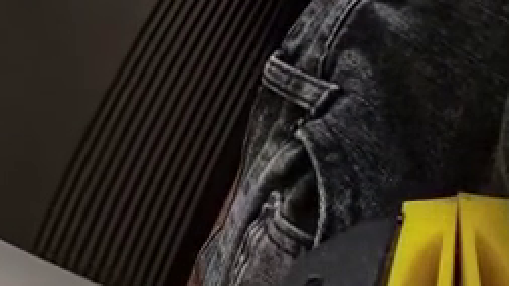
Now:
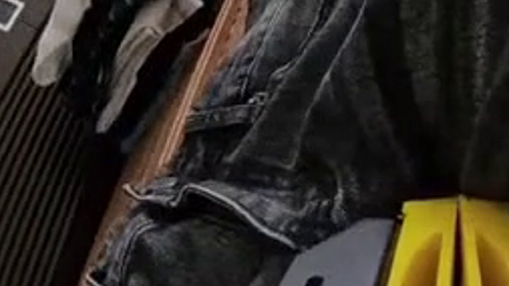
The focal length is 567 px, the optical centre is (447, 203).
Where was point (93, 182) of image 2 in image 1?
[289, 28]
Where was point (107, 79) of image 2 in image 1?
out of view
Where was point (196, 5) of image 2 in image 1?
out of view
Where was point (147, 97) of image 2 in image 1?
out of view
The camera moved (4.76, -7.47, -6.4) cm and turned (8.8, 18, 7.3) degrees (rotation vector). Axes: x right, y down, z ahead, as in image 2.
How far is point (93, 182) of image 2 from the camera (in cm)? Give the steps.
In image 1: (289, 28)
Lens distortion: too large to triangulate
Depth by eye ≈ 92.7 cm
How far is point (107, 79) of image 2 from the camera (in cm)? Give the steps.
In image 1: out of view, so can't triangulate
Depth by eye ≈ 79.5 cm
